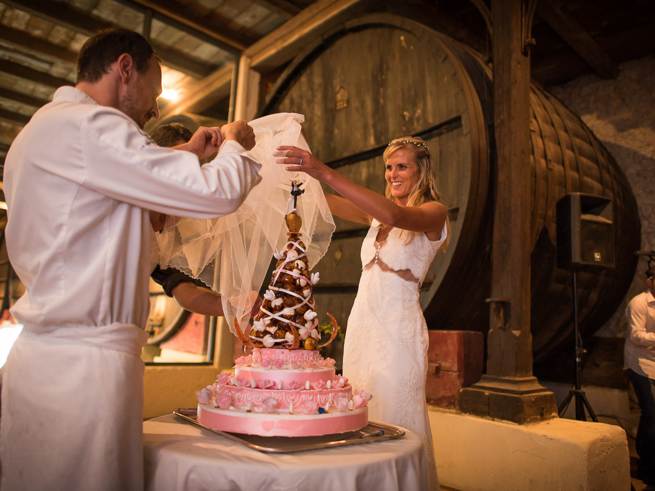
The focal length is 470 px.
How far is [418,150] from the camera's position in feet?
6.44

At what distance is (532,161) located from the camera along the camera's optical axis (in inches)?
114

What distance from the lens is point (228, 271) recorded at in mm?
1486

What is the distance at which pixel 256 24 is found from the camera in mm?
4661

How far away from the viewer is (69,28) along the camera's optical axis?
3.98 meters

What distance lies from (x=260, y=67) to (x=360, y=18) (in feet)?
5.61

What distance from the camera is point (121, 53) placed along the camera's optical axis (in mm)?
1132

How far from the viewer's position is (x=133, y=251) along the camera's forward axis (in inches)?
39.6

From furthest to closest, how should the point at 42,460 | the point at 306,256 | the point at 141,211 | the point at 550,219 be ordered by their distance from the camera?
the point at 550,219 → the point at 306,256 → the point at 141,211 → the point at 42,460

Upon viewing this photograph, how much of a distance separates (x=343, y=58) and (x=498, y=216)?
6.16ft

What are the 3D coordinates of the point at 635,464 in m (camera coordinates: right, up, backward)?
(2.15, -1.53, -3.29)

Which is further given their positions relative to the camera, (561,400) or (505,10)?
(561,400)

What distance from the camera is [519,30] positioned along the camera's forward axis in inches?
108

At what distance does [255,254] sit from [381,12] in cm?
337

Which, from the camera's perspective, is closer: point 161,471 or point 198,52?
point 161,471

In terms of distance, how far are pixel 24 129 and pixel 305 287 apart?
0.74 metres

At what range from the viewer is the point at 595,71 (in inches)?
195

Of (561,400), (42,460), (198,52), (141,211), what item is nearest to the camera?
(42,460)

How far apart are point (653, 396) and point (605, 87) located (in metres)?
3.29

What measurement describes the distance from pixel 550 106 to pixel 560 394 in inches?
93.0

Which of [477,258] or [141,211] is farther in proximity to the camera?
[477,258]

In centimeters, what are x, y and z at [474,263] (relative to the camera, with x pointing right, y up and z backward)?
(85, -11, -273)

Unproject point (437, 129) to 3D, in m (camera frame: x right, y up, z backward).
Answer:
(0.68, 0.72, -2.93)
